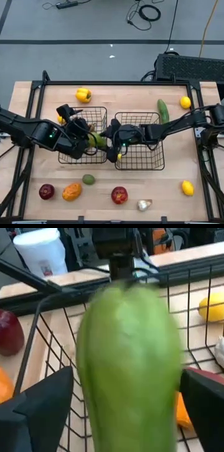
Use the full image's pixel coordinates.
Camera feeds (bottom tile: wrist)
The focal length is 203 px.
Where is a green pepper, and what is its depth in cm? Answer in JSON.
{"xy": [127, 358], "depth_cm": 8.8}
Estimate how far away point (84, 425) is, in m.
0.257
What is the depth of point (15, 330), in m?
0.351
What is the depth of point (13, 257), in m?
2.550
